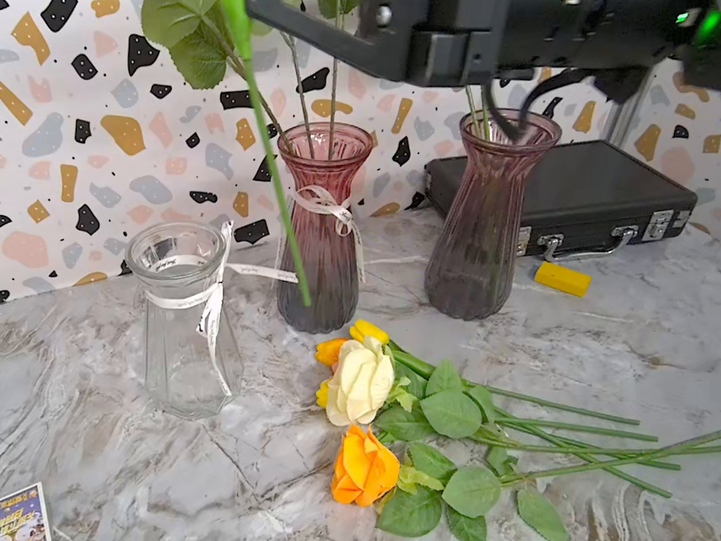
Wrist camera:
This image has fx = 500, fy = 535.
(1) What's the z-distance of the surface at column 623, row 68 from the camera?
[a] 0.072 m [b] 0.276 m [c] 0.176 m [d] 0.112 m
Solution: b
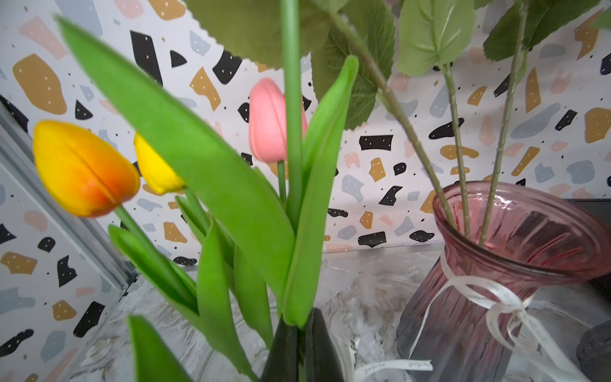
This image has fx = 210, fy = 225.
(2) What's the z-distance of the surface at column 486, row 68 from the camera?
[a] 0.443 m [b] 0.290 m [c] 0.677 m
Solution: b
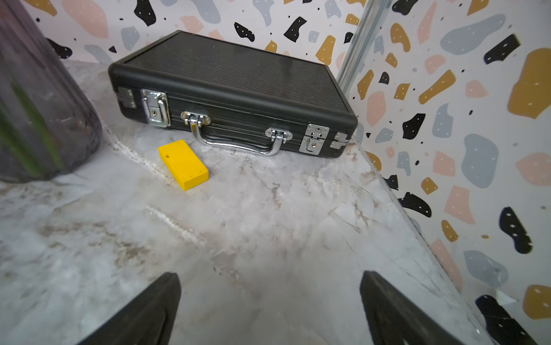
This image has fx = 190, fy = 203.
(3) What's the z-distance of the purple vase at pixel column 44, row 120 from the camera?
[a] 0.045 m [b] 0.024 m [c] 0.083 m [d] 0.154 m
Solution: d
